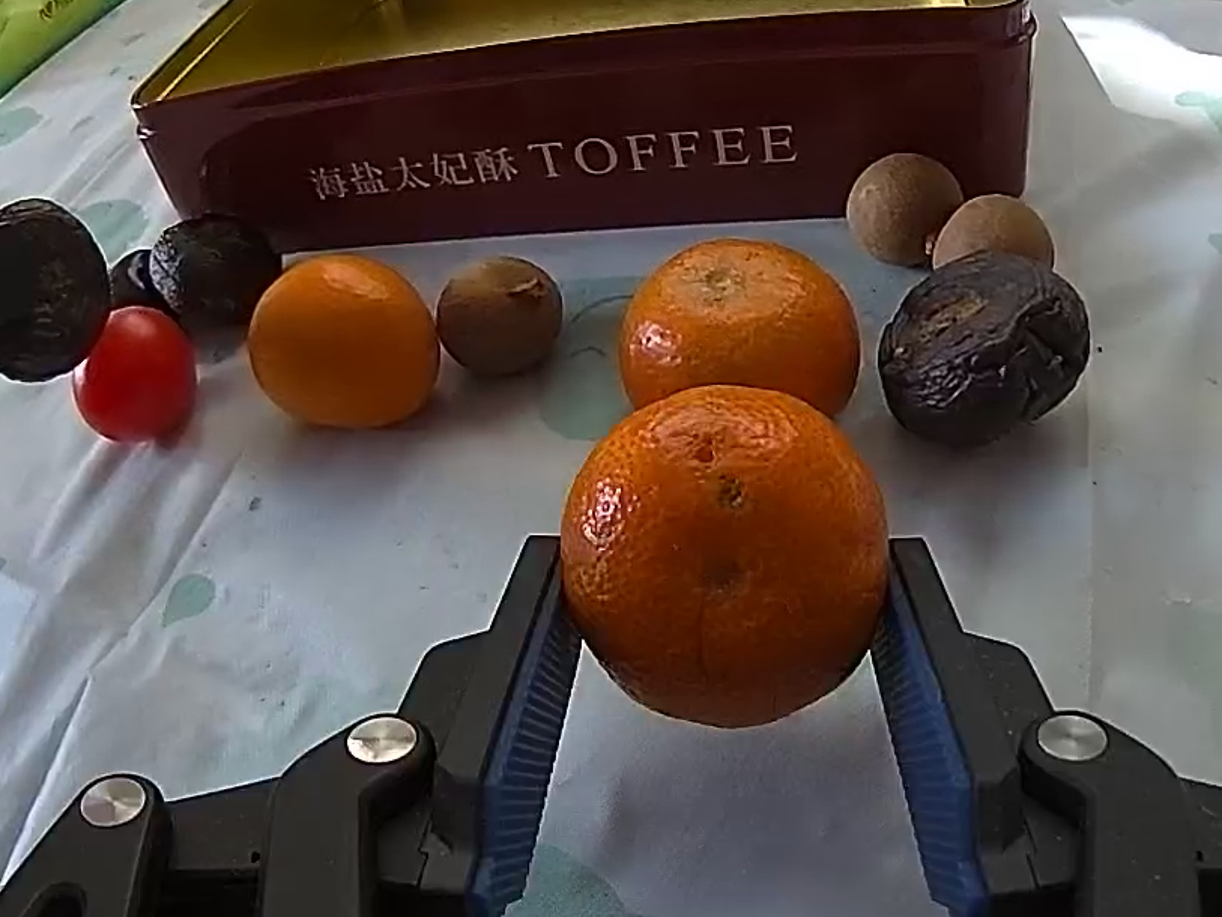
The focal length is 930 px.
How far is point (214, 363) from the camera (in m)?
0.202
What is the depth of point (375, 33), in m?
0.335
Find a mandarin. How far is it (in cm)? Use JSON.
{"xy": [725, 523], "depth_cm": 9.9}
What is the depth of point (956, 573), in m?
0.142
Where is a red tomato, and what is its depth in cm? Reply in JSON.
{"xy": [131, 387], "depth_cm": 17.1}
